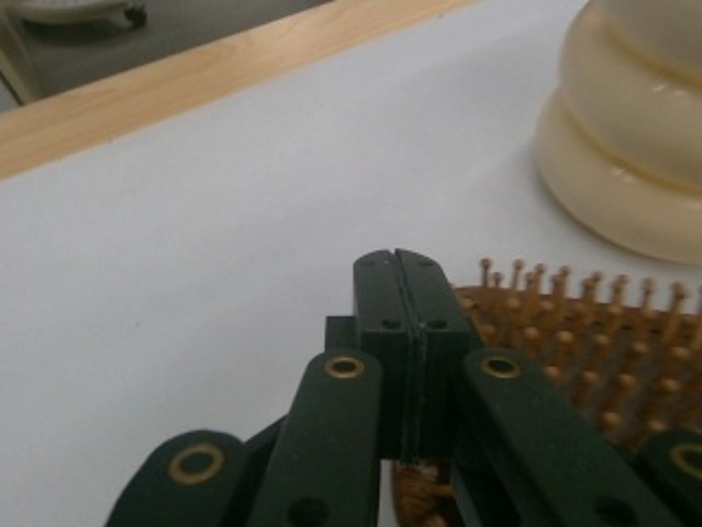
- What distance is the hairbrush at (643,352) from the camera at in centimetres? A rough figure will do. Reply in plain English.
- I'd say 10 cm.
- Report the point-to-point distance between the hairbrush at (643,352) and the spot at pixel (575,163). [centimetres] A rough figure will do. Reply in plain English.
- Around 9 cm, point to point.
- Tell me the distance from the viewpoint to the spot at pixel (325,284). [centimetres] A rough figure will do. Reply in plain English.
- I'd say 18 cm.
- Which lies at a shorter distance from the camera: the spot at pixel (474,402) or the spot at pixel (376,113)? Reply in plain English.
- Closer: the spot at pixel (474,402)
